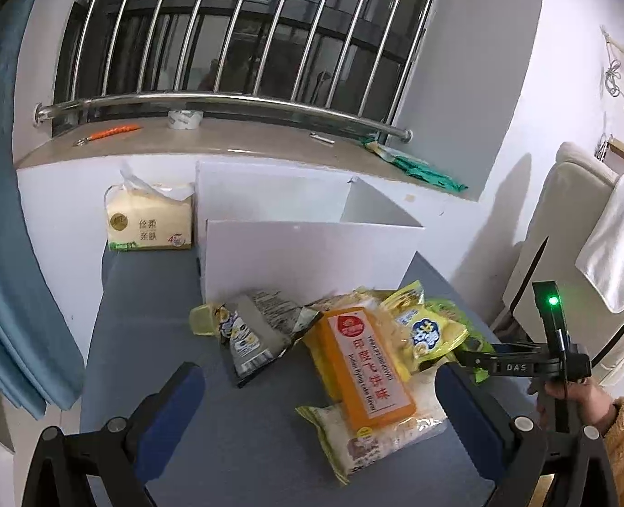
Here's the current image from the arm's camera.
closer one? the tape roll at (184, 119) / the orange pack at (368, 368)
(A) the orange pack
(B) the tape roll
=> (A)
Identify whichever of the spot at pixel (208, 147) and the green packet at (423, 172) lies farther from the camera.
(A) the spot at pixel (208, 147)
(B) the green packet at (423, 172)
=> (B)
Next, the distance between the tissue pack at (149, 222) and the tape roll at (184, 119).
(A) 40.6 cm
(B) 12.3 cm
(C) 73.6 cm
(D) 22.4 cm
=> (A)
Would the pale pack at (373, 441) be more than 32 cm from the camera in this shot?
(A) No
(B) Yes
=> (A)
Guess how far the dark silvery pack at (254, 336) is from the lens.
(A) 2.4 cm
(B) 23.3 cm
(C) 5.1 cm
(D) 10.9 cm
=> (B)
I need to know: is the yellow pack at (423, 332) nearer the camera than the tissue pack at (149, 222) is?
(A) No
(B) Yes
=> (B)
